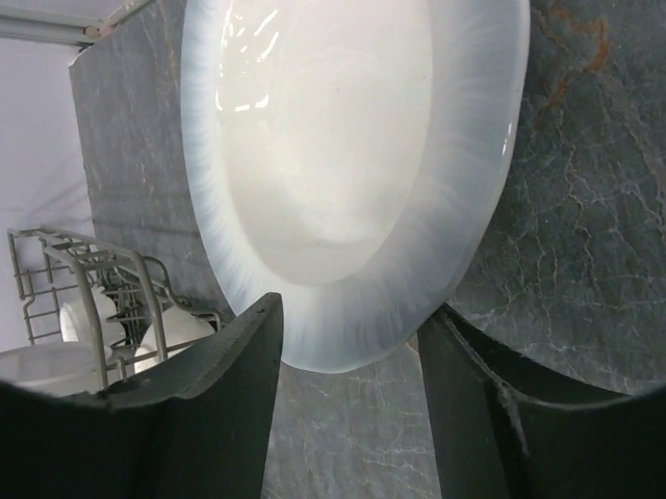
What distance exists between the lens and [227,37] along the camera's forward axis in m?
0.201

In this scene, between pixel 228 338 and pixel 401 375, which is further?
pixel 401 375

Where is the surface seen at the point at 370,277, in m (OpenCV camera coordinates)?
(0.012, 0.009, 0.144)

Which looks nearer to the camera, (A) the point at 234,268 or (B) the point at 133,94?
(A) the point at 234,268

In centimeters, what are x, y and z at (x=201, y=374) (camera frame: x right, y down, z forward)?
(-2.4, 2.3, 8.2)

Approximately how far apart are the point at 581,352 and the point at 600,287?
24mm

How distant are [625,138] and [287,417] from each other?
0.846 feet

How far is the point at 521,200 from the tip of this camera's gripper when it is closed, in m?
0.068

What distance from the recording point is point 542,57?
0.138 metres

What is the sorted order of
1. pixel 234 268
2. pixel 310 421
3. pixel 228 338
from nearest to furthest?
pixel 228 338
pixel 234 268
pixel 310 421

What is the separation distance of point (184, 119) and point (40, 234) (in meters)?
0.488

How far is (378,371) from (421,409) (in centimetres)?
2.9

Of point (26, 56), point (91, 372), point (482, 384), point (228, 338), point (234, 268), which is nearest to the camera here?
point (482, 384)

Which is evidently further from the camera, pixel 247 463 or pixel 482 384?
pixel 247 463

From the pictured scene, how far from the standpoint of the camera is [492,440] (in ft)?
0.236

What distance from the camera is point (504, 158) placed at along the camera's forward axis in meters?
0.107

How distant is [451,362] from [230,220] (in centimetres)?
13.6

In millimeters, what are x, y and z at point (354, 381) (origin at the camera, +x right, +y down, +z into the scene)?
(12, 71, 241)

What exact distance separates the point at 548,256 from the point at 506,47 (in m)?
0.073

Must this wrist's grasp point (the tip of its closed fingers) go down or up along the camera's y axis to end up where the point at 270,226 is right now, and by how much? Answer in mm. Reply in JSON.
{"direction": "up", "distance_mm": 28}

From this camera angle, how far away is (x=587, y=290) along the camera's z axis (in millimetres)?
140

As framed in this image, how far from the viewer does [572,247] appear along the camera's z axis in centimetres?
14.1

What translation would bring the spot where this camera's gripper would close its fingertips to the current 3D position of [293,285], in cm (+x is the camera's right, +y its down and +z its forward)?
(-2.1, -0.3, 2.6)

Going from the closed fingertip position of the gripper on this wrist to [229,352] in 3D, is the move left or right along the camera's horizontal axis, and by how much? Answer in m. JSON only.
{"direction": "left", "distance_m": 0.027}

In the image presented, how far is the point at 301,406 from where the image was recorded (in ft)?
0.944

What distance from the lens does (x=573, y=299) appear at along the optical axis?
14.3 cm

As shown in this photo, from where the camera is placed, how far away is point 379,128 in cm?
17.2
